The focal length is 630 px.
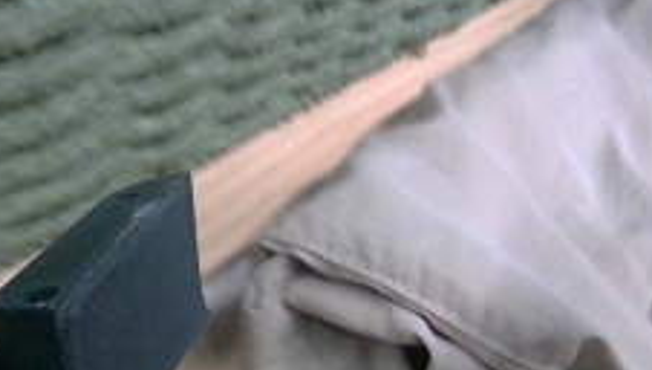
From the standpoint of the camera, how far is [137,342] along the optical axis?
0.08 m

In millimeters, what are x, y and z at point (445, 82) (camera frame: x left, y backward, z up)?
(-34, -175, 29)

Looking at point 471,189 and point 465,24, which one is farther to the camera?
point 465,24

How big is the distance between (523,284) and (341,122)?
0.262ft

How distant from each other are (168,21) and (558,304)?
9.8cm

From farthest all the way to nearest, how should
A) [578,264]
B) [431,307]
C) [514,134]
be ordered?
1. [514,134]
2. [578,264]
3. [431,307]

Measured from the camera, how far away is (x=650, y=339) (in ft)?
0.43

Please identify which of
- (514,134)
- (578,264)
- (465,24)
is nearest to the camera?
(578,264)

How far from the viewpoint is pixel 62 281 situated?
2.79 inches

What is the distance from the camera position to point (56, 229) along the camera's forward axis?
141 millimetres

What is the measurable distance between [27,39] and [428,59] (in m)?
0.14

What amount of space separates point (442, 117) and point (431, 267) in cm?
5.0

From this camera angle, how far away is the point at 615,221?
17.1 cm

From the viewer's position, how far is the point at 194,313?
0.332 ft

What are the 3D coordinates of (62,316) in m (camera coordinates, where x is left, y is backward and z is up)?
(0.027, -0.066, -0.013)

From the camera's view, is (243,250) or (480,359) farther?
(243,250)

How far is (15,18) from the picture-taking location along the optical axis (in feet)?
0.34

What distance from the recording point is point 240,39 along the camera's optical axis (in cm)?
14.4

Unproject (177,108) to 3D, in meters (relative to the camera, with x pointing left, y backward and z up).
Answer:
(0.033, -0.144, 0.017)

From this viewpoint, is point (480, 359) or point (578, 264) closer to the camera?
point (480, 359)

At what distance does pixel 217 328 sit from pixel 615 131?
0.14 meters

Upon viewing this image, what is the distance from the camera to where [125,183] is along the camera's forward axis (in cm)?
14.8

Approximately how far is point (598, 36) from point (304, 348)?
0.510 ft
